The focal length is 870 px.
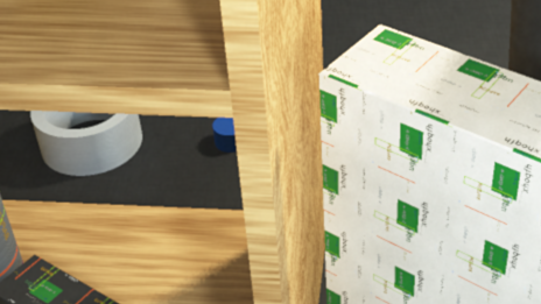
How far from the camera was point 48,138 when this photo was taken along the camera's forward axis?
2.766 feet

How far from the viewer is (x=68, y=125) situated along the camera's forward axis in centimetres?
91.9

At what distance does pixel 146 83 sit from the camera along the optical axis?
39.9 cm

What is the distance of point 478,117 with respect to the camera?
0.412m

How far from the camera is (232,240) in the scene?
30.00 inches

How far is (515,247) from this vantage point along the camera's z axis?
42.6 cm

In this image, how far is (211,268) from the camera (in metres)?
0.739
